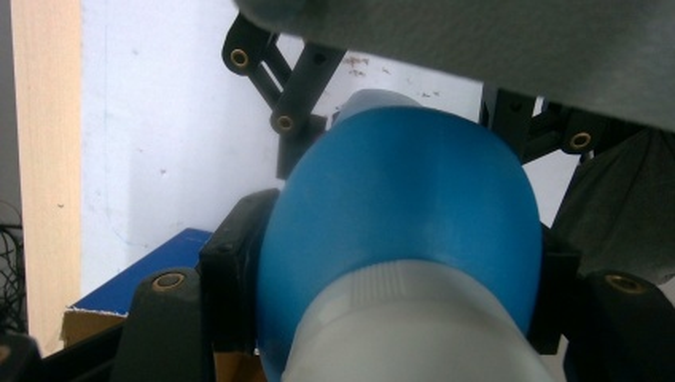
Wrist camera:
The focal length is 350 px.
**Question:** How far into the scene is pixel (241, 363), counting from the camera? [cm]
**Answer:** 33.6 cm.

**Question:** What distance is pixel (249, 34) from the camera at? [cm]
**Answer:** Somewhere near 8.7 cm.

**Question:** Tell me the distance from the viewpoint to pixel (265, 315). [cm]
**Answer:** 7.4 cm from the camera.

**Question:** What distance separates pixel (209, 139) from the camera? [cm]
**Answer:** 35.8 cm or so.

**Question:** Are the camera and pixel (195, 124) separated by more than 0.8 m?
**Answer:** No.

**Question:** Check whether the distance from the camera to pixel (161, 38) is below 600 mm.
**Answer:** Yes.

